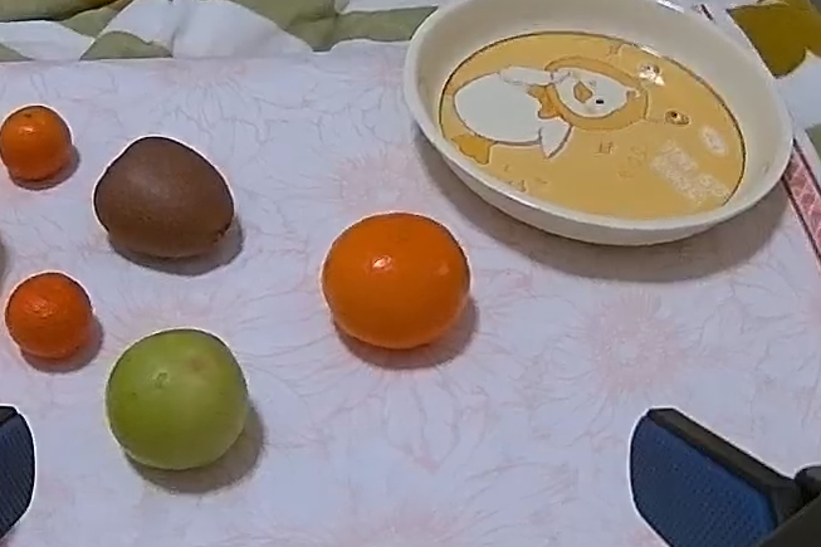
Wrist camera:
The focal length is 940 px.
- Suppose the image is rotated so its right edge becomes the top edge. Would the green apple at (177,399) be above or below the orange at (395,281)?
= below
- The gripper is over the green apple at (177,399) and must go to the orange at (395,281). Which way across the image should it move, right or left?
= right
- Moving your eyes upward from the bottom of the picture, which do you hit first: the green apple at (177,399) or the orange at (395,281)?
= the green apple
